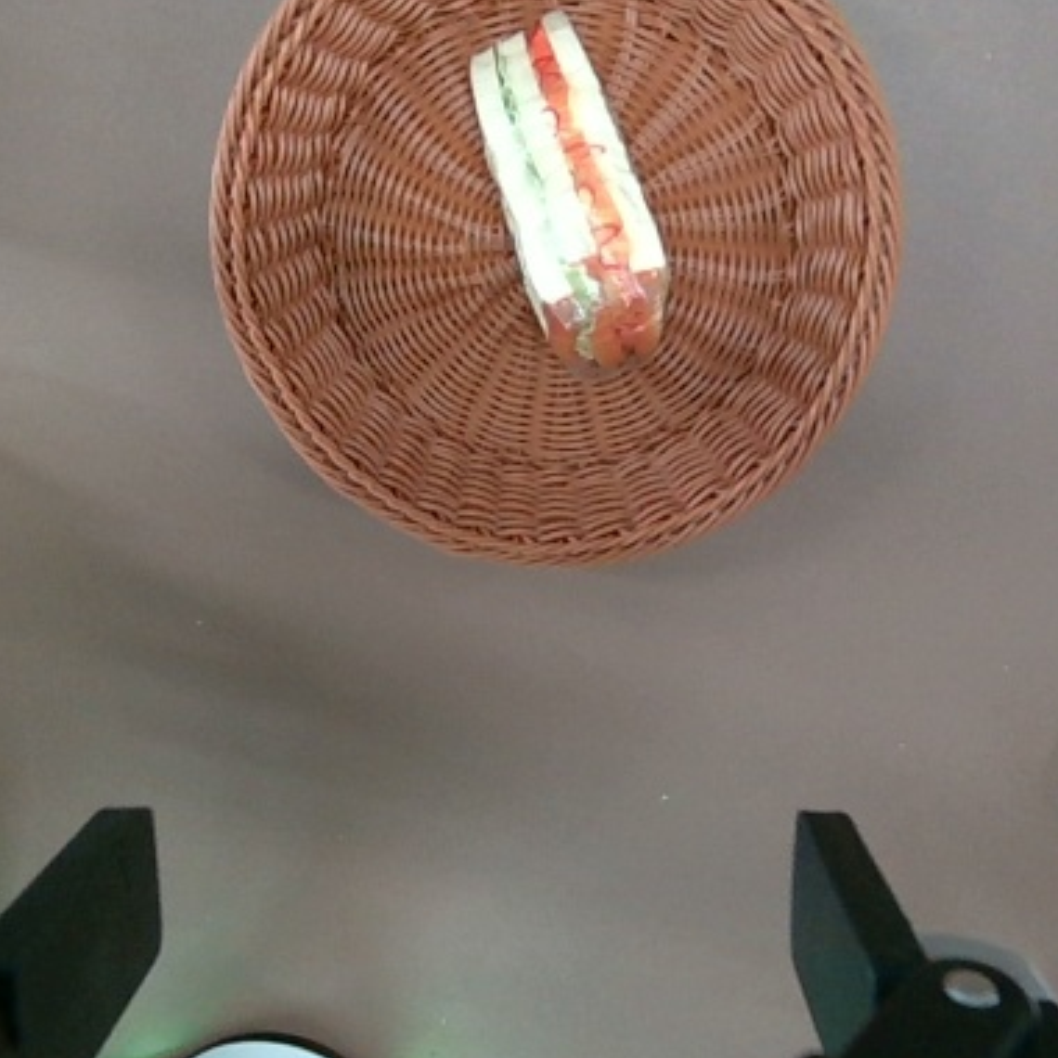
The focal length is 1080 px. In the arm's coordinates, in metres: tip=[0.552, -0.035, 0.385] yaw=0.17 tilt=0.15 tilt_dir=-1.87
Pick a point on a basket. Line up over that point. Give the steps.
Basket: pixel (380, 318)
Where the gripper would land: (583, 366)
Offset right in the image ≈ -0.097 m
Offset up in the image ≈ 0.022 m
Image right, in the arm's axes = (cos(yaw), sin(yaw)) = (cos(0.17), sin(0.17)) = (0.986, 0.169)
Image up, in the arm's axes = (-sin(yaw), cos(yaw)) = (-0.169, 0.986)
Move = offset right * image right + offset up * image up = -0.097 * (0.986, 0.169) + 0.022 * (-0.169, 0.986) = (-0.099, 0.005) m
Goal = tip + move = (0.552, -0.035) + (-0.099, 0.005) = (0.453, -0.030) m
Length of the move = sqrt((-0.099)^2 + 0.005^2) = 0.099 m
Lined up before the move (within 0.02 m)? 0.099 >= 0.02, so no
